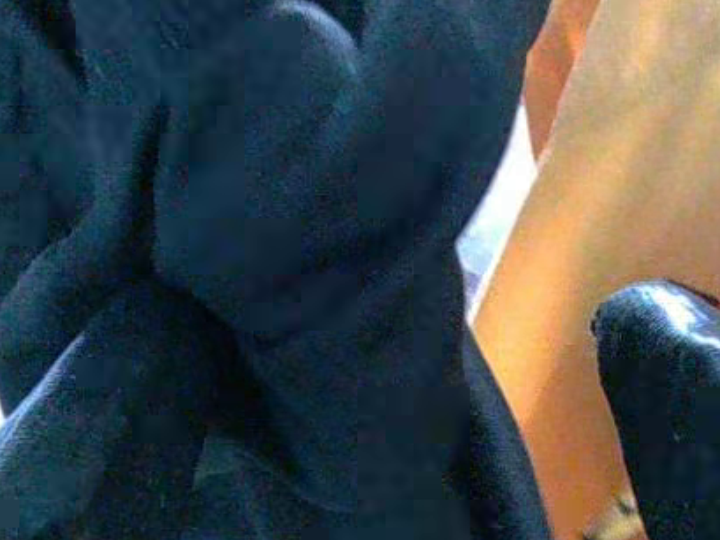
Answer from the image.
Q: which of the spot at pixel [486, 435] and the spot at pixel [132, 435] does the camera see from farther away
A: The spot at pixel [486, 435].
Q: which of the spot at pixel [266, 306] and the spot at pixel [463, 510] does the camera see from farther away
A: The spot at pixel [463, 510].
Q: How far would I have to move to get from the spot at pixel [486, 435] to the spot at pixel [444, 148] in a straight line?
A: 5.1 centimeters.
Q: Give me the depth of the spot at pixel [368, 372].
A: 8.5 centimeters.
Q: Depth estimate for the spot at pixel [444, 148], please.
A: 7.4 centimeters.
